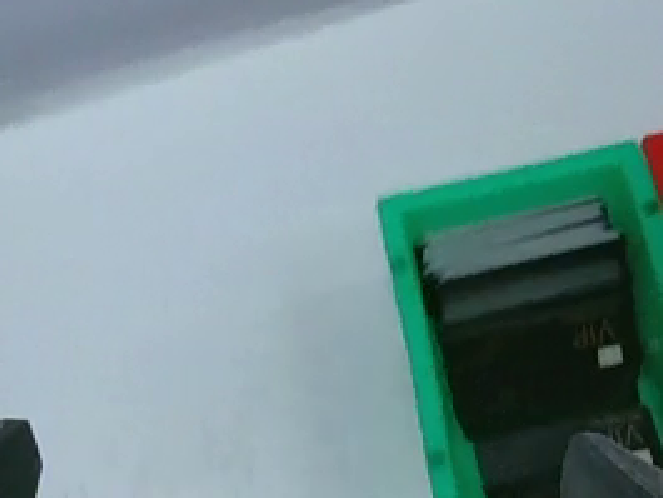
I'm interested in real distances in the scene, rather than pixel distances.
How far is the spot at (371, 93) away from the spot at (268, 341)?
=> 16.0 cm.
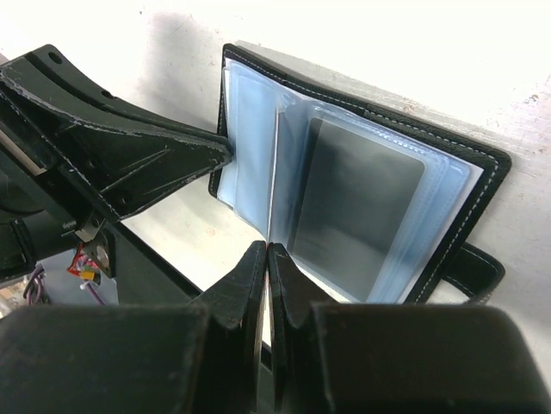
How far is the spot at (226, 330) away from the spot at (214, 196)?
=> 20.4 cm.
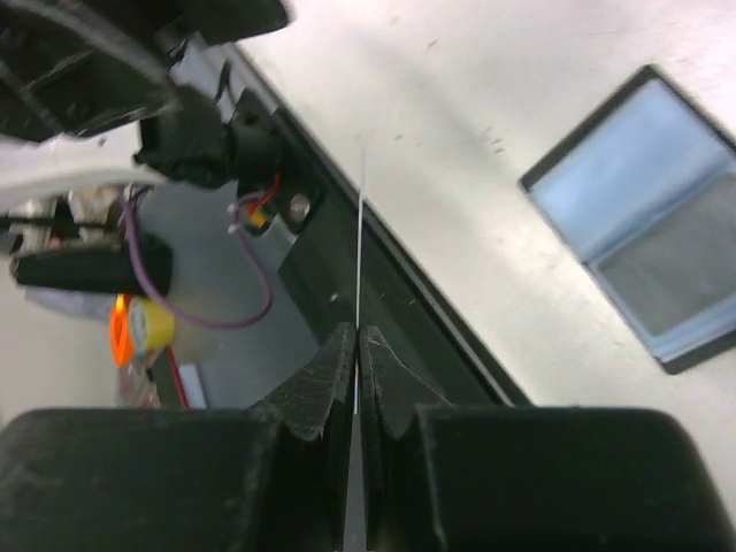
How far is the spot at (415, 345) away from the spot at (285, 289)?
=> 19.1 cm.
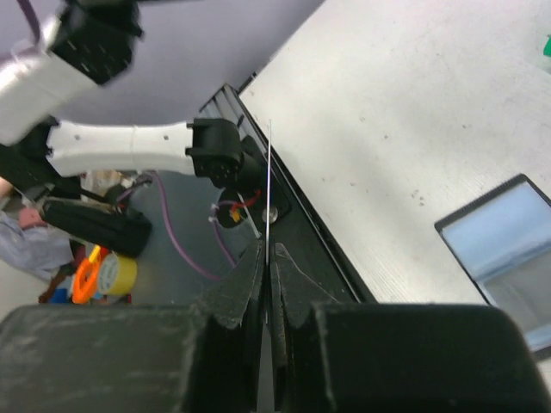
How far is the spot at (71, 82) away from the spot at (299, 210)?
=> 33.4 cm.
